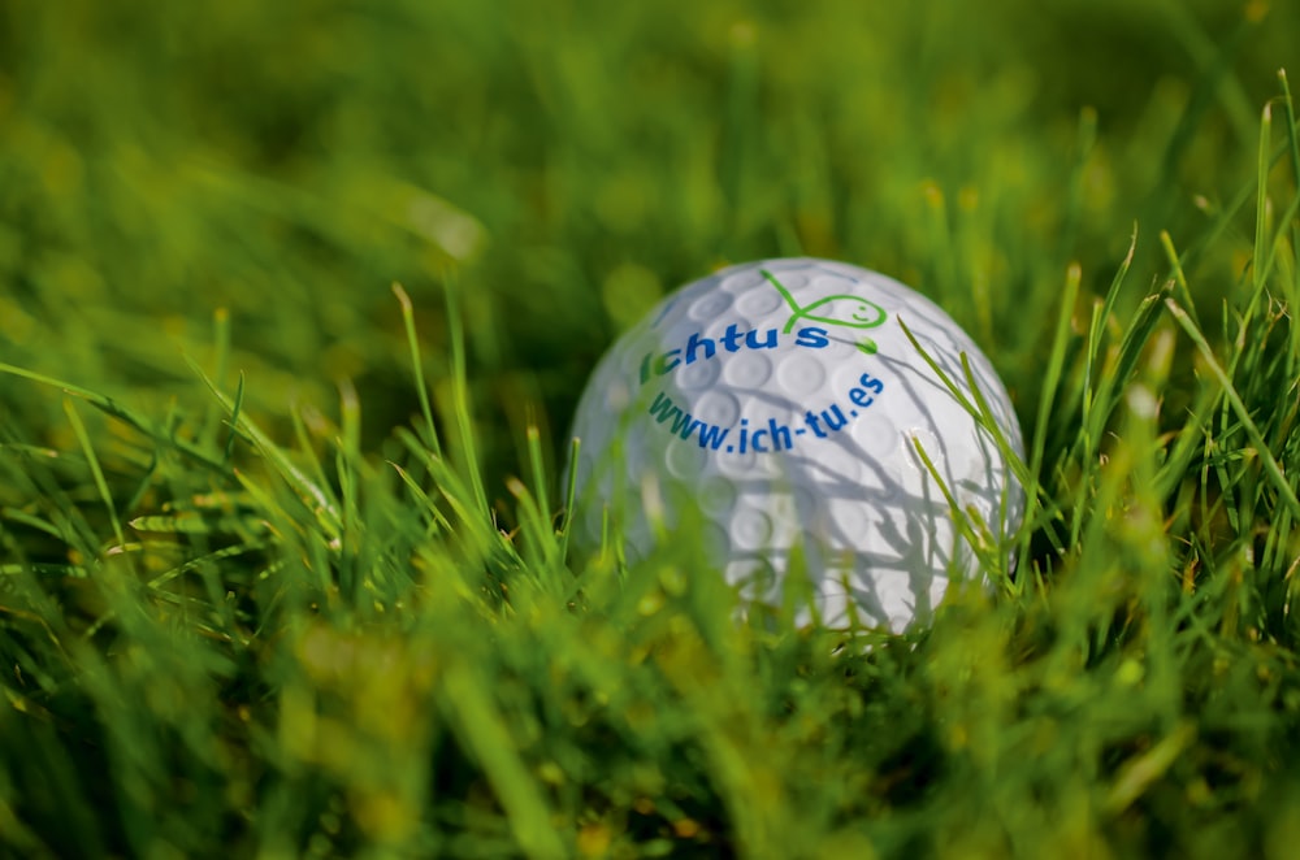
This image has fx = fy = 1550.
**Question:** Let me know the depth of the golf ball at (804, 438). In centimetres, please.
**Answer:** 14.5 cm.

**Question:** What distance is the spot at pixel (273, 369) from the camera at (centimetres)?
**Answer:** 20.5 cm.

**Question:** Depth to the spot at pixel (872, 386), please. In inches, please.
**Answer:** 5.8 in.

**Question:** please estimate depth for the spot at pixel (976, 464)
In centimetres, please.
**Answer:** 14.8 cm.

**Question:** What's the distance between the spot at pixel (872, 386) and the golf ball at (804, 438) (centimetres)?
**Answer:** 0.9 cm.

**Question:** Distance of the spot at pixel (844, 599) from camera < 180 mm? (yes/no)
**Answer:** Yes.

